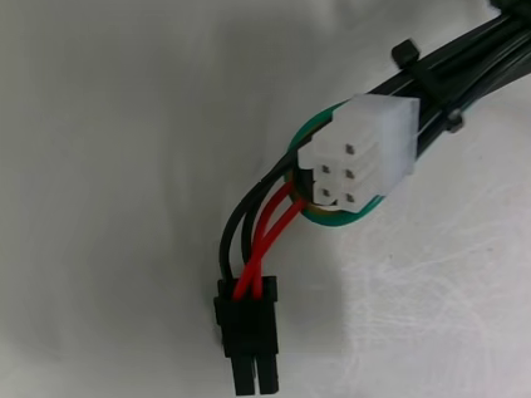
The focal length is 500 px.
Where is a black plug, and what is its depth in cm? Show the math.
Location: (250, 334)
Endpoints: (223, 336), (277, 335)
Apparent size = sqrt((277 - 223)^2 + (336 - 335)^2) = 54 px
Real size: about 1.2 cm
Distance = focal length * real size / apparent size = 500 * 1.2 / 54 = 11.1 cm
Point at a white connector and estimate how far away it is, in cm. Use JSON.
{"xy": [363, 150], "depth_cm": 7.5}
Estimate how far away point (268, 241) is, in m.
0.108
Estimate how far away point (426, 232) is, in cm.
12.2
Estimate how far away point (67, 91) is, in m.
0.109
